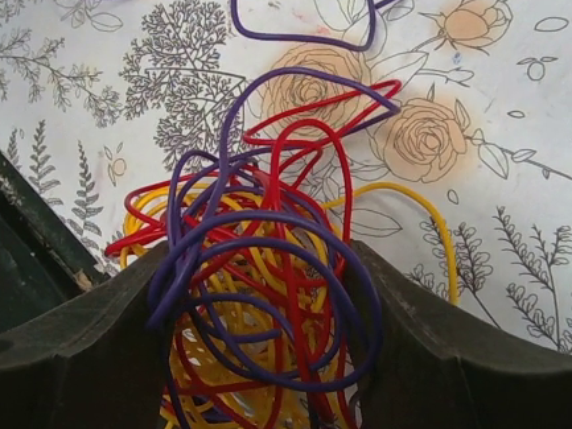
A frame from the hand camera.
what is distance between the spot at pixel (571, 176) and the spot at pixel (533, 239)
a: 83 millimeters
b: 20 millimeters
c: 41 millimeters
b
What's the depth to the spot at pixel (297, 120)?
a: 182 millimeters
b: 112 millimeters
a
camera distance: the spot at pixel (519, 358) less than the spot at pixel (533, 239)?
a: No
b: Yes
b
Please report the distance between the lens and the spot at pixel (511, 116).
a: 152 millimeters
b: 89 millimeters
a
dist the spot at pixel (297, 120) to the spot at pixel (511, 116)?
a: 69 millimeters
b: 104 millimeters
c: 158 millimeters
a
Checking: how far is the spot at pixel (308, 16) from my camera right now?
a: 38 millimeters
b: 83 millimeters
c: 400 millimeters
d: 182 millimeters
d
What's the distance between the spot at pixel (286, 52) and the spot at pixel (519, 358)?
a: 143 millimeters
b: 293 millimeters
a
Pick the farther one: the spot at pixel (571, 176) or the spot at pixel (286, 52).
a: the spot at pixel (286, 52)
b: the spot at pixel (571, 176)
a
